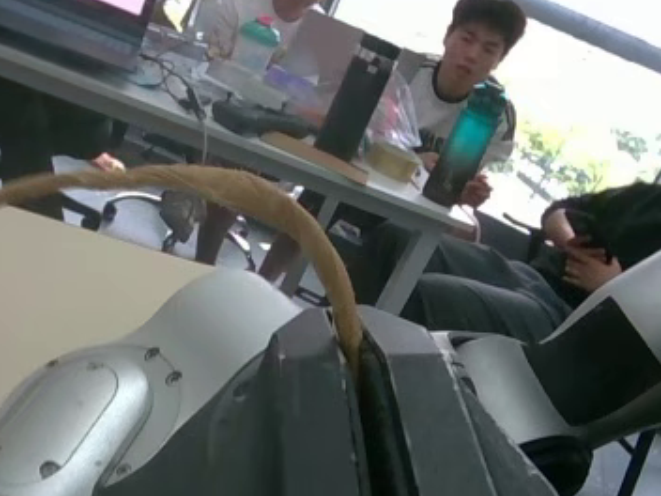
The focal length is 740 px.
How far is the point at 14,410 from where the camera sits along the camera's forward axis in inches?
8.61

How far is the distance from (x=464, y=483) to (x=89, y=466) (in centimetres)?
16.1

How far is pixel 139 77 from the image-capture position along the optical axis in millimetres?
1013

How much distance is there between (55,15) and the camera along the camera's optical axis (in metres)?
0.992

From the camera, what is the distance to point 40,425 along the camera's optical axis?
0.206 m

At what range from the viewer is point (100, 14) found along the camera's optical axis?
1.019 meters

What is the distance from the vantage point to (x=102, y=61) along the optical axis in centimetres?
97.8

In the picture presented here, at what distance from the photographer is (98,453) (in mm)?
201

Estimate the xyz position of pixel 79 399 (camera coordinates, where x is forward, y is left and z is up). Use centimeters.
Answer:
(21.3, 7.5, -4.5)

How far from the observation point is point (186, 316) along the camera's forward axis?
0.782ft

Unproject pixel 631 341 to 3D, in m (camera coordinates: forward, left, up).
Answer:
(0.309, -0.120, -0.038)

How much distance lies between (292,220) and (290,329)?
0.056ft

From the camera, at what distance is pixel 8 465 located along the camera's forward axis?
19.7 centimetres

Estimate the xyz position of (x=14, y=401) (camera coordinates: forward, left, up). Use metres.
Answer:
(0.227, 0.102, -0.050)
